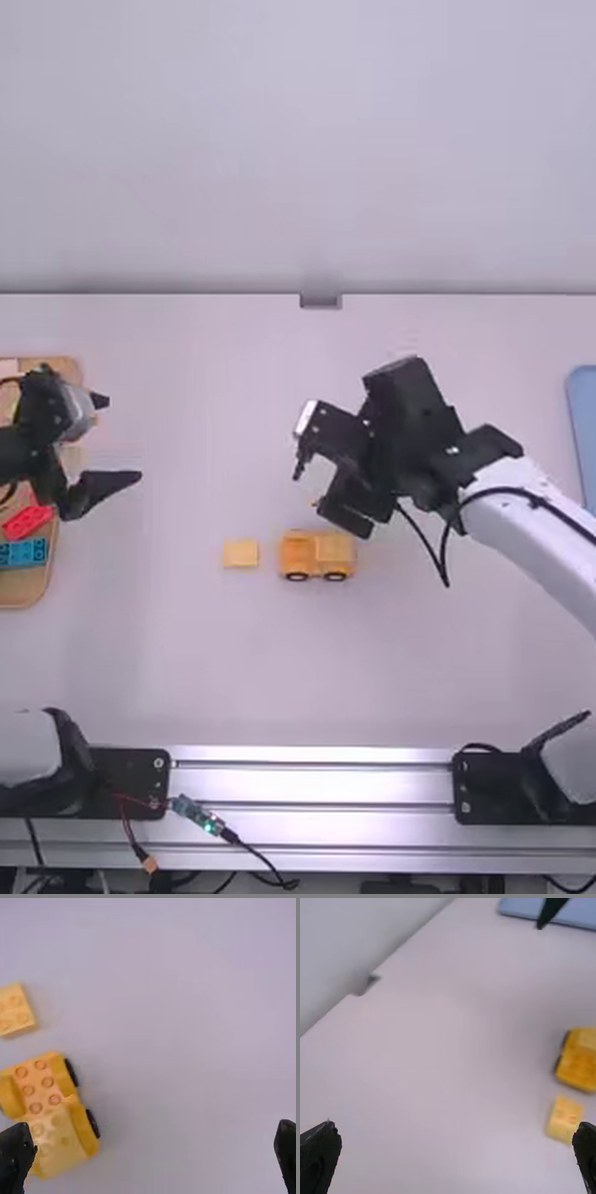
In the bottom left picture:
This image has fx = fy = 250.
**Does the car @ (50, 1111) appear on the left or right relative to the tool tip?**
left

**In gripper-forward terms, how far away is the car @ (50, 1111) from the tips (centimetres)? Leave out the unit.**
8.1

